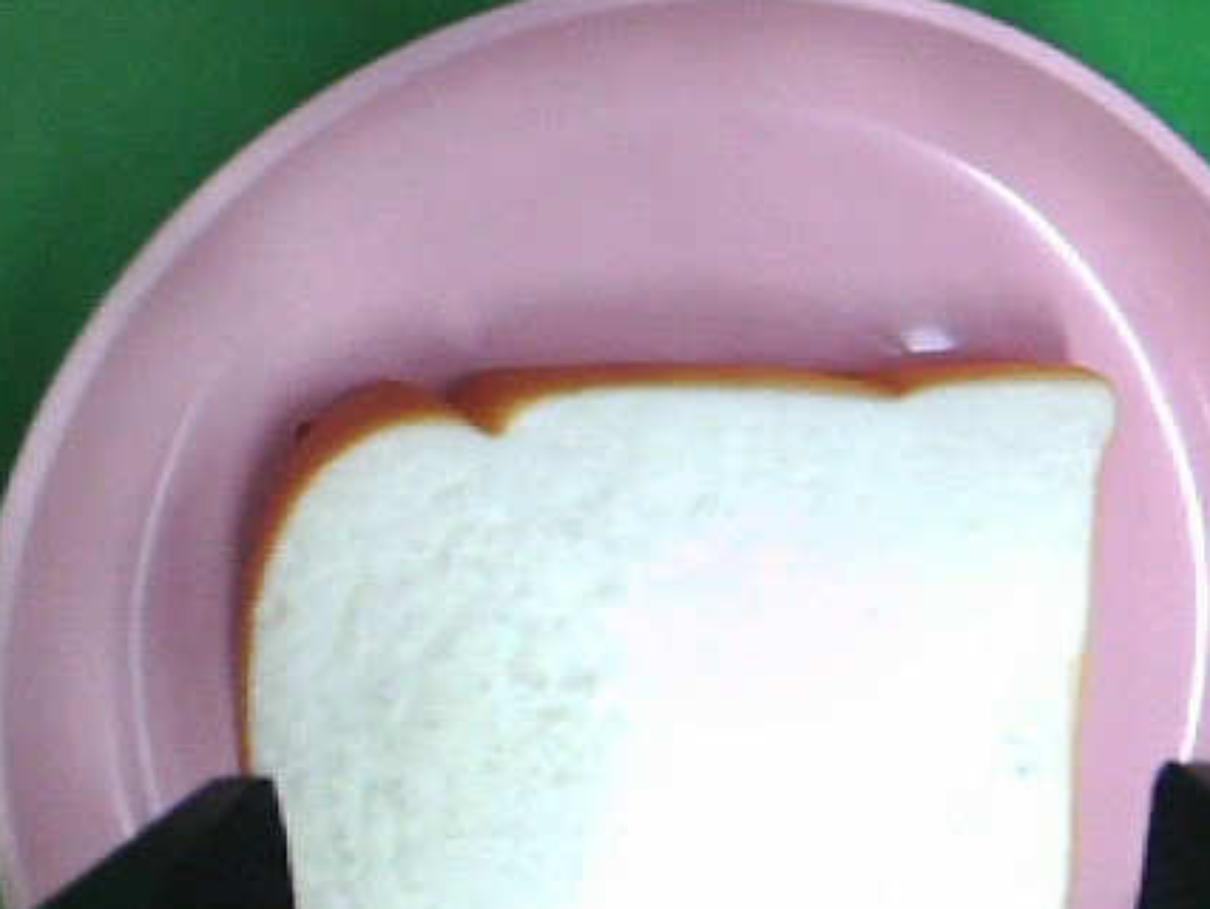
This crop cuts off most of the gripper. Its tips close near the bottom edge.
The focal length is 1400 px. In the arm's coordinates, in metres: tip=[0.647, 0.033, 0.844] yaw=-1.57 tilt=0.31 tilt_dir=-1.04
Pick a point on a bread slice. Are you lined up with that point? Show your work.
Bread slice: pixel (666, 677)
Where the gripper would land: (543, 603)
Gap right in the picture ≈ 0.018 m
Gap up in the picture ≈ -0.012 m
Picture right, in the arm's axes = (cos(yaw), sin(yaw)) = (cos(-1.57), sin(-1.57)) = (0.001, -1.000)
Picture up, in the arm's axes = (-sin(yaw), cos(yaw)) = (1.000, 0.001)
Move = gap right × picture right + gap up × picture up = 0.018 × (0.001, -1.000) + (-0.012) × (1.000, 0.001) = (-0.012, -0.018) m
Goal = tip + move = (0.647, 0.033) + (-0.012, -0.018) = (0.635, 0.015) m
Length of the move = √((-0.012)² + (-0.018)²) = 0.022 m
Lined up (within 0.02 m)? 0.022 ≥ 0.02, so no
